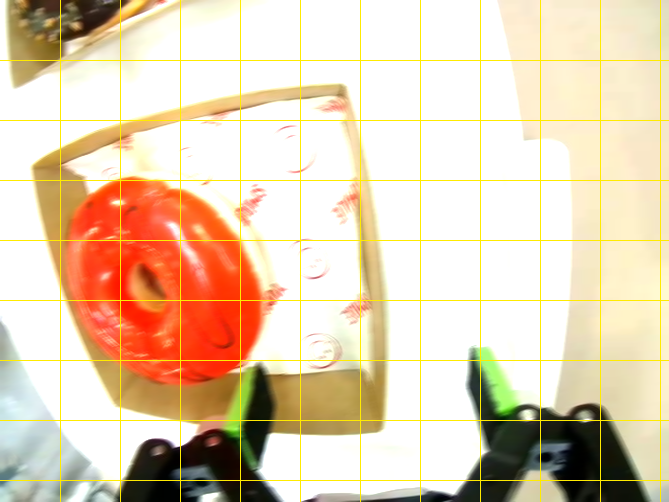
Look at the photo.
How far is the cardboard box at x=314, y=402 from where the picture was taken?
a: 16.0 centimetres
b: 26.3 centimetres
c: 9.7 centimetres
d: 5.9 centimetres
a
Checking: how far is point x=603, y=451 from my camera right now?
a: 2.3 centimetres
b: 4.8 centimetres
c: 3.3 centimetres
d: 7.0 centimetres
d
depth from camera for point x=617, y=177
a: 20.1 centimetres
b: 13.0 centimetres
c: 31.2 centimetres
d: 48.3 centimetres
b
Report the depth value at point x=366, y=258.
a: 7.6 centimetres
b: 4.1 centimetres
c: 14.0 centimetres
c
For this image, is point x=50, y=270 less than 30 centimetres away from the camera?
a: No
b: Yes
b
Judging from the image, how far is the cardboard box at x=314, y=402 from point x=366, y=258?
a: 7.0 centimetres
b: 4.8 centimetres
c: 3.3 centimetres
a
